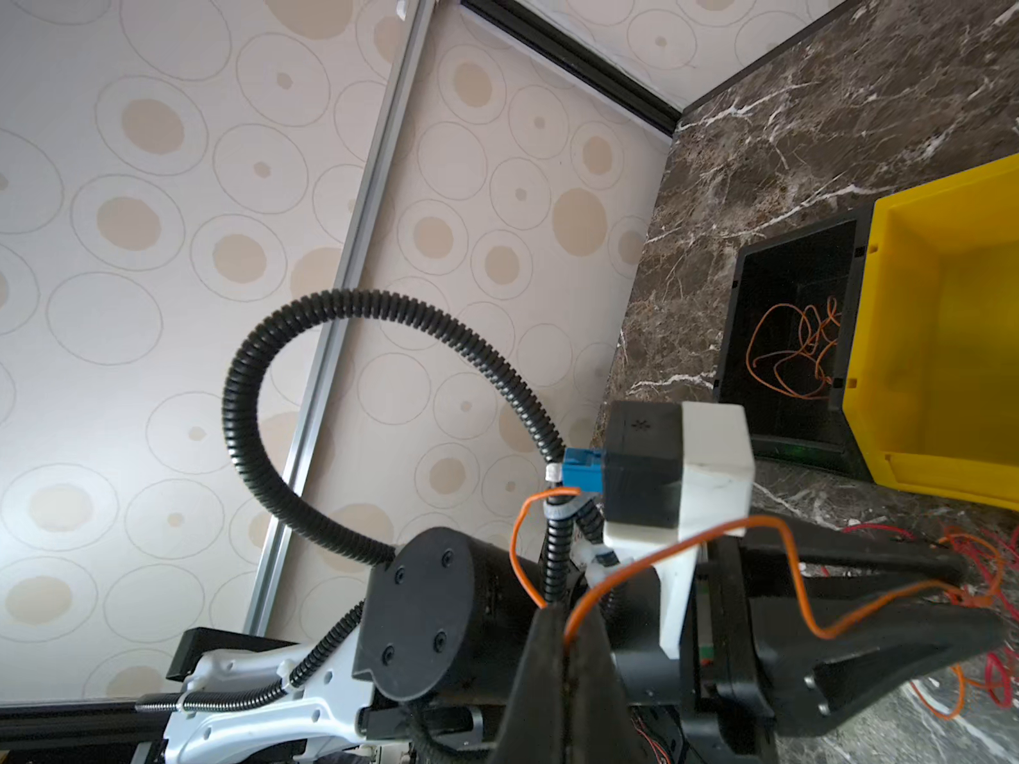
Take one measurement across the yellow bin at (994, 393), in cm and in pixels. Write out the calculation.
Real size ~ 18.1 cm
Opposite edges: (1002, 506), (1004, 159)
Apparent size = sqrt((1004 - 1002)**2 + (506 - 159)**2) = 347 px
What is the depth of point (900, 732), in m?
0.281
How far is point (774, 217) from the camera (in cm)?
48.4
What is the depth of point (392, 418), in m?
0.665
